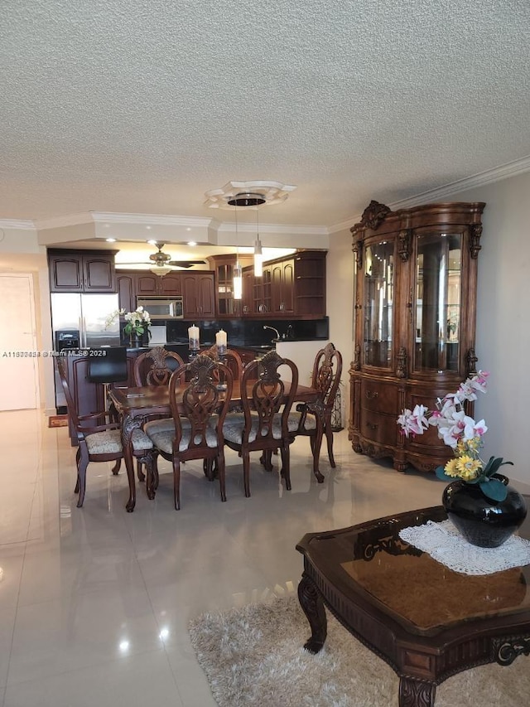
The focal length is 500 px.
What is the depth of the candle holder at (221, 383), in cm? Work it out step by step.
Endpoints: (218, 353), (220, 391)
Physical size: about 32.4 cm
Size in pixels = sqrt((220 - 218)^2 + (391 - 353)^2) = 38 px
Distance = focal length * physical size / size in pixels = 500 * 32.4 / 38 = 426.3 cm
